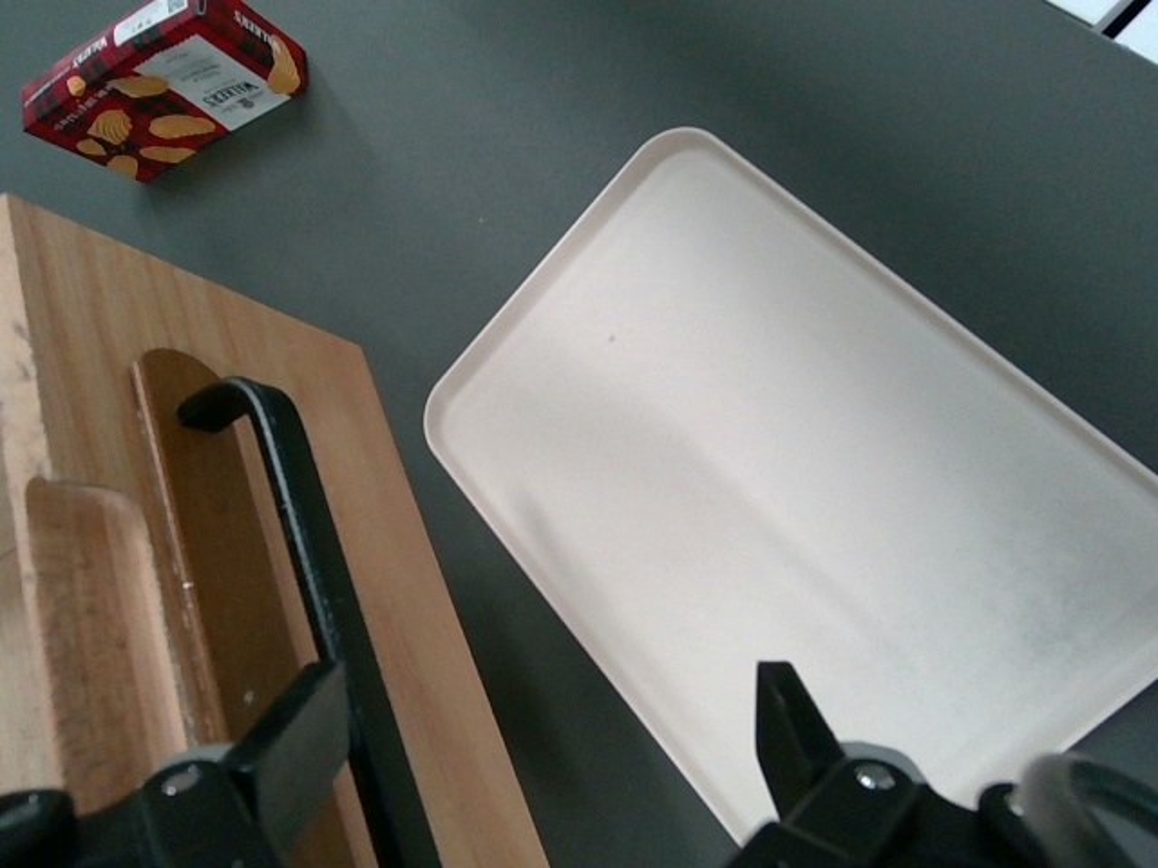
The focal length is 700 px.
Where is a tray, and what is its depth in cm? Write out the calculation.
Position in the image: (815, 472)
Endpoints: (638, 715), (968, 331)
Apparent size = sqrt((968 - 638)^2 + (715 - 331)^2) = 506 px
Physical size: about 27.3 cm
Depth = focal length * physical size / apparent size = 700 * 27.3 / 506 = 37.8 cm
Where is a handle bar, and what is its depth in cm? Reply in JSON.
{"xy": [317, 543], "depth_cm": 18.8}
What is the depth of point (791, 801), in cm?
11.1
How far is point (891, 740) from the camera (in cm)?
34.5
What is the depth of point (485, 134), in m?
0.49
